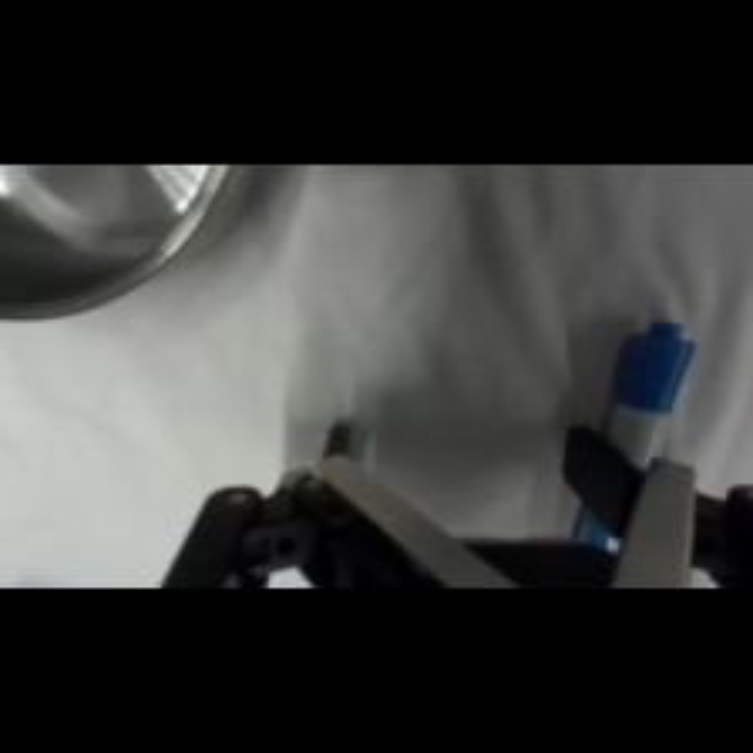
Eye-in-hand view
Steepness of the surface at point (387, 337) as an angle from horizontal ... 0°
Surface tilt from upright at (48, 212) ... 82°
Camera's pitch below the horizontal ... 78°
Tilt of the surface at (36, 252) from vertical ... 20°
